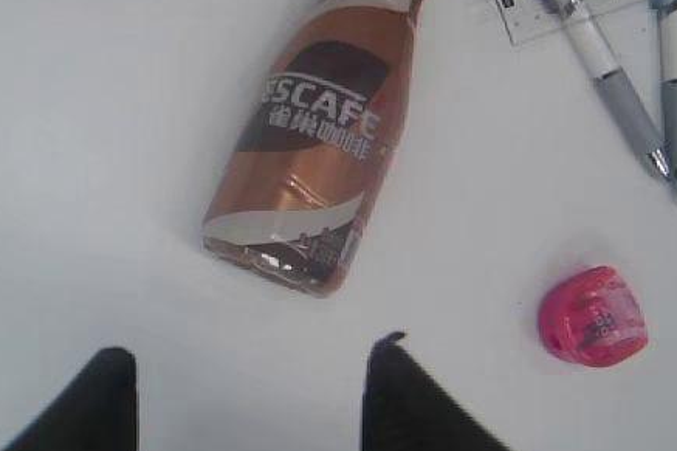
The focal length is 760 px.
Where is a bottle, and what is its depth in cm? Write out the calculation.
Pixel: (296, 194)
Endpoints: (284, 51), (406, 104)
Span in the image = √((406 − 284)² + (104 − 51)²) = 133 px
Real span ≈ 5.0 cm
Distance = focal length × real span ÷ span in the image = 760 × 5.0 ÷ 133 = 28.6 cm
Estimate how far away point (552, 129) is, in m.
0.342
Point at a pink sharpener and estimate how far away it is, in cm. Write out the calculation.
Pixel: (594, 326)
Endpoints: (544, 345), (634, 300)
Span in the image = √((634 − 544)² + (345 − 300)²) = 101 px
Real span ≈ 4.1 cm
Distance = focal length × real span ÷ span in the image = 760 × 4.1 ÷ 101 = 30.9 cm
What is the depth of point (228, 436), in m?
0.310
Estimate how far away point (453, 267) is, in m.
0.330
